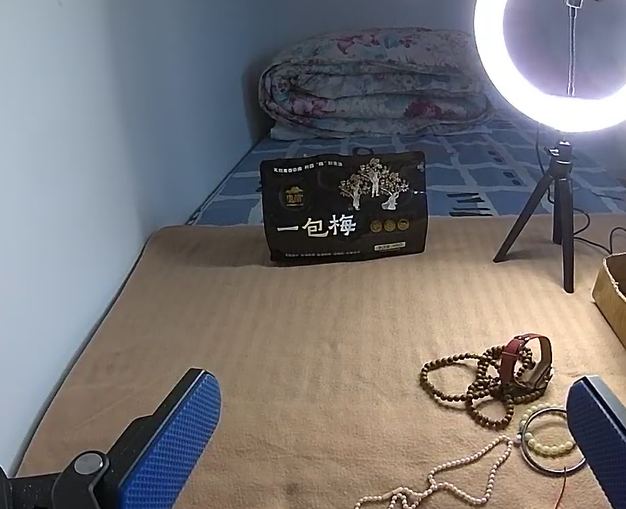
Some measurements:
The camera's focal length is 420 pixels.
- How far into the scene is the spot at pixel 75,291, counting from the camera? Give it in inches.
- 20.2 inches
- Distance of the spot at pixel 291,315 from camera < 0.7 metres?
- yes
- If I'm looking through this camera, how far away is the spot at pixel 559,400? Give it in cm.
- 34.9 centimetres
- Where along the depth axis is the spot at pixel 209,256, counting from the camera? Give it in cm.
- 66.9 centimetres
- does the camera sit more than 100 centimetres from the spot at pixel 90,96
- no
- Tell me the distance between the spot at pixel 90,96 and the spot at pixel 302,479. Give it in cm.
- 56.3 centimetres
